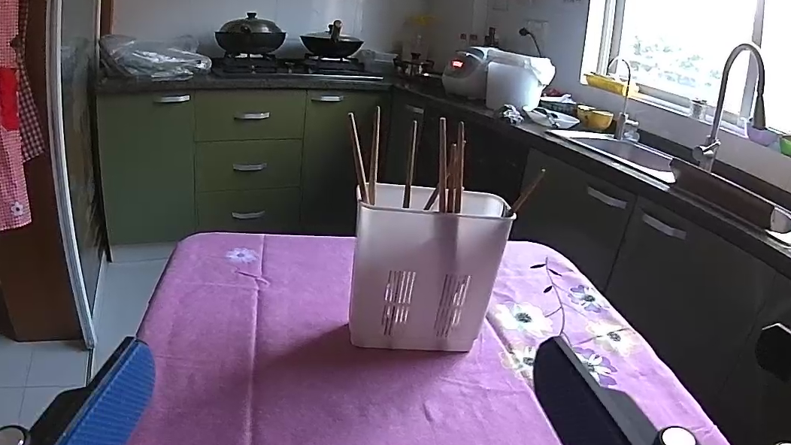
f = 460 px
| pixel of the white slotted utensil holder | (428, 273) |
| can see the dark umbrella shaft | No |
